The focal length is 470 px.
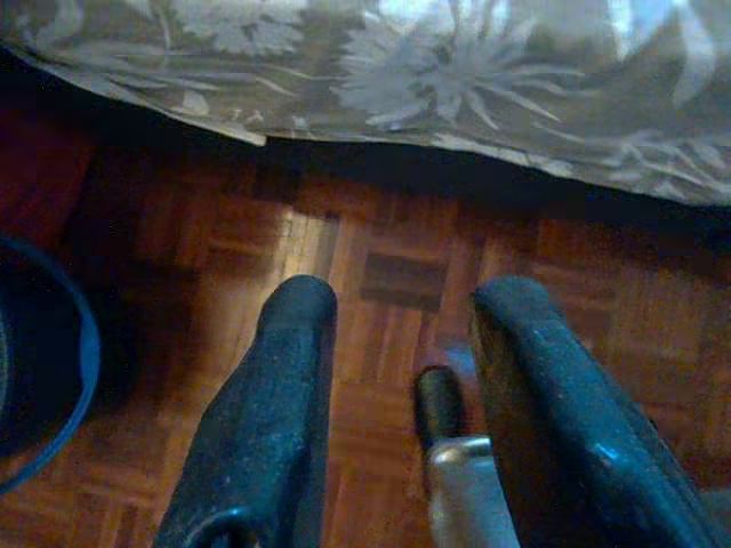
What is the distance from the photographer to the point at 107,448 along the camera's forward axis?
730 millimetres

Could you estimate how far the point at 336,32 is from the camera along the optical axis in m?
0.330

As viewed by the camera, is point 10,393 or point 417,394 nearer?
point 10,393

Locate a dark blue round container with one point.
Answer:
(33, 355)

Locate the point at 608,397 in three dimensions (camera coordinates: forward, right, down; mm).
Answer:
(61, 33, 17)

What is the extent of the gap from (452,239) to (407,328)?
5.99 inches

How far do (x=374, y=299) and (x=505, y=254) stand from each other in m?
0.210

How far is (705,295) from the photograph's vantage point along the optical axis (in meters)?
0.665

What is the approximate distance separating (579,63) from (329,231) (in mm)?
462

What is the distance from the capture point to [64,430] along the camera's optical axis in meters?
0.536

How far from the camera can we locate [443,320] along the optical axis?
0.690 metres

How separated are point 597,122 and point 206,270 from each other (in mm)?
590

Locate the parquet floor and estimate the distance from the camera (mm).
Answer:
(377, 262), 706 mm

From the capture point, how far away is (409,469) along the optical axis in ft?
2.215

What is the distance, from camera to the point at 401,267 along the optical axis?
2.304 feet

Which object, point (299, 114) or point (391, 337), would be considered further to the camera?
point (391, 337)

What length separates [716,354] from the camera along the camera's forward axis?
65.7 cm

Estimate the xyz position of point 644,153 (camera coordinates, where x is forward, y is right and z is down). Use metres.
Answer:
(0.390, 0.239, -0.103)
